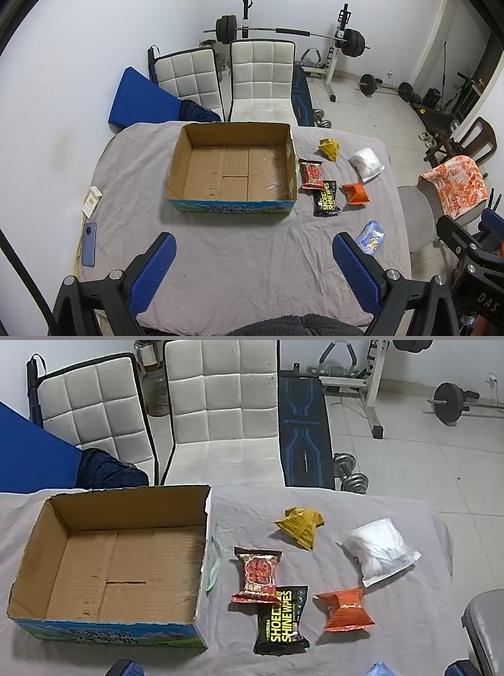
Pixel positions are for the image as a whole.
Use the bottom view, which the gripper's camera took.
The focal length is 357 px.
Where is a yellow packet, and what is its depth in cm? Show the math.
Position in the image: (301, 524)
Edges: (291, 540), (308, 507)
Size in the image = √((308 − 291)² + (540 − 507)²) = 37 px
Actual size ≈ 7.1 cm
Depth = focal length × actual size ÷ size in the image = 357 × 7.1 ÷ 37 = 68.5 cm
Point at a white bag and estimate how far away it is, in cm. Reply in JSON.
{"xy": [381, 552], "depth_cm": 65.3}
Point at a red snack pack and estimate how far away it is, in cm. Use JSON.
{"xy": [257, 576], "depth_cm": 61.2}
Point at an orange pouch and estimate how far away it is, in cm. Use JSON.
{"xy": [346, 609], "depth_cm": 57.0}
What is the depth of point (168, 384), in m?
0.988
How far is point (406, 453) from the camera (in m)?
1.929
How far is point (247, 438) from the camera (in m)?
1.200
